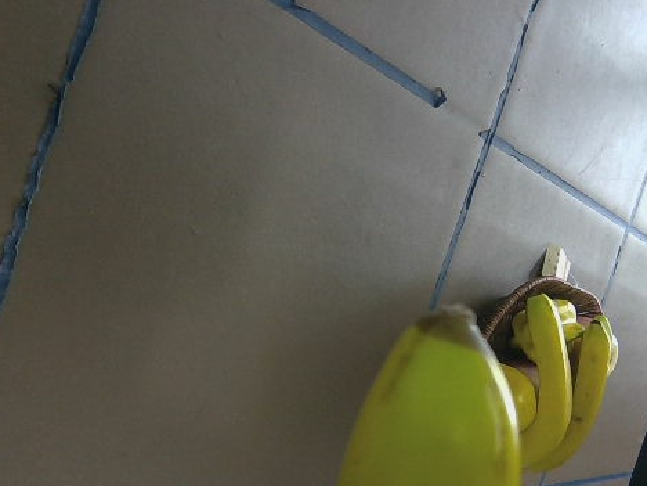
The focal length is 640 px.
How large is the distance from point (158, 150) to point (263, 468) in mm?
276

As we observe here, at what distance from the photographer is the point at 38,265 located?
0.363m

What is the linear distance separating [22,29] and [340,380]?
0.366m

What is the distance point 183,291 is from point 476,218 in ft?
1.081

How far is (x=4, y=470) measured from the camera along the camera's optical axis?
0.379 meters

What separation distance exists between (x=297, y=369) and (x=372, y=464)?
41.8 centimetres

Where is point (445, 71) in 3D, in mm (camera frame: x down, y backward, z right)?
(-149, -557, 107)

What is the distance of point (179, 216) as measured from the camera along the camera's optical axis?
1.363ft

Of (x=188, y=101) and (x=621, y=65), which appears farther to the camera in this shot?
(x=621, y=65)

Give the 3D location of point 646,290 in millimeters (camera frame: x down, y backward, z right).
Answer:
(75, -1015, 516)

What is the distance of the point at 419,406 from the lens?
0.371 ft

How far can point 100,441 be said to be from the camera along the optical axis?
41.7 cm

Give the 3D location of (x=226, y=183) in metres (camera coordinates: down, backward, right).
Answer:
(-0.040, -0.433, -0.065)

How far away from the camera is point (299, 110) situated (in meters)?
0.459

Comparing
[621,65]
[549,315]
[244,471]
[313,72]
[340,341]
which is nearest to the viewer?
[313,72]

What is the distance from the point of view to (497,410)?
11.1 centimetres

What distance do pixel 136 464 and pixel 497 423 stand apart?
38.4cm

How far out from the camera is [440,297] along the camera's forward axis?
633 mm

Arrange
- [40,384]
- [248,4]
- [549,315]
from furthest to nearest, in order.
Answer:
1. [549,315]
2. [248,4]
3. [40,384]

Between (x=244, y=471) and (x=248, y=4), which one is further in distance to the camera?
(x=244, y=471)

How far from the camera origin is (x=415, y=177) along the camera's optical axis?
1.851 feet

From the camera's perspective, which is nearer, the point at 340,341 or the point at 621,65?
the point at 340,341

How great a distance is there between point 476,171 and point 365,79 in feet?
0.598
